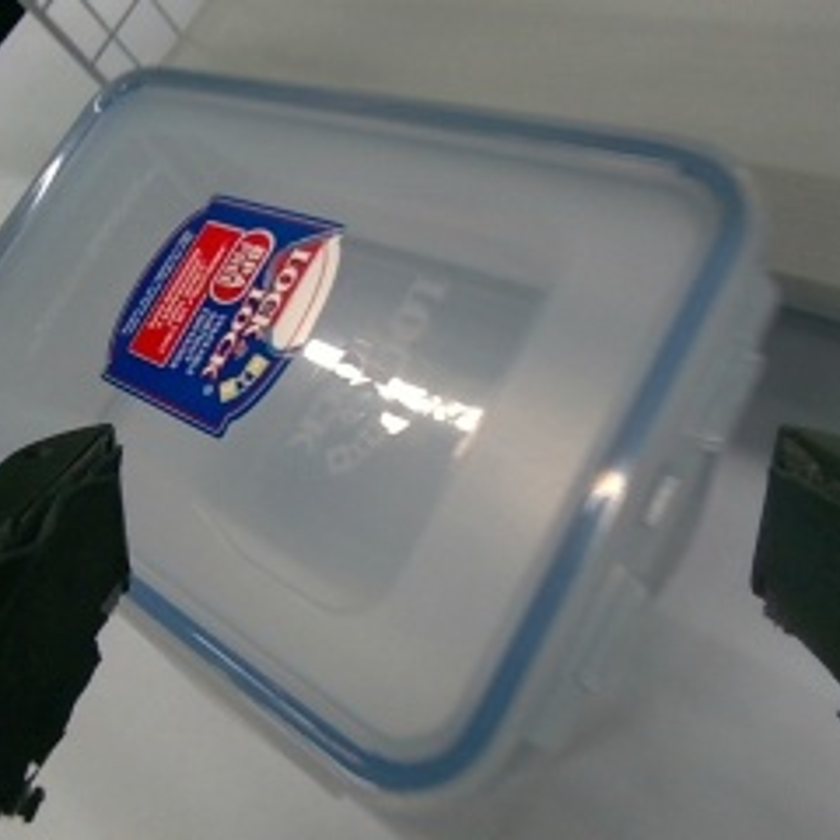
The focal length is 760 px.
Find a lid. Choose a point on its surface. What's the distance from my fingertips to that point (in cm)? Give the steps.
Where the fingertips would meet: at (433, 463), depth ≈ 11.2 cm
Lid: at (365, 295), depth ≈ 14.8 cm
Ahead = object depth - fingertip depth = 14.8 - 11.2 = 3.6 cm
Right of the fingertips ≈ -1.0 cm
Down from the fingertips ≈ -3.0 cm
Distance = sqrt(ahead^2 + right^2 + down^2) = sqrt(3.6^2 + (-1.0)^2 + (-3.0)^2) = 4.8 cm
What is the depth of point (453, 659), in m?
0.116
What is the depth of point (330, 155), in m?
0.169
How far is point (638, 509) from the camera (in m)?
0.118
